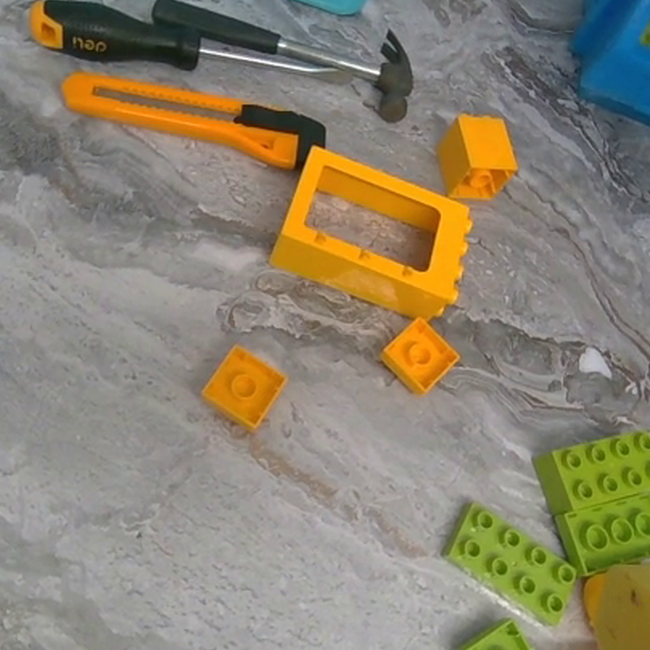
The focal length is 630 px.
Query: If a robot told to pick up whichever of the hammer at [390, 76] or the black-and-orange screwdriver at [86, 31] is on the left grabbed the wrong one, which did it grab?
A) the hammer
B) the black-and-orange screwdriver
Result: A
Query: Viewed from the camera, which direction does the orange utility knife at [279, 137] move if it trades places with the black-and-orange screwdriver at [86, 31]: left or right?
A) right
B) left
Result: B
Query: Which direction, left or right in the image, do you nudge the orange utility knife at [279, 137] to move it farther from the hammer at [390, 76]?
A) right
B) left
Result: B
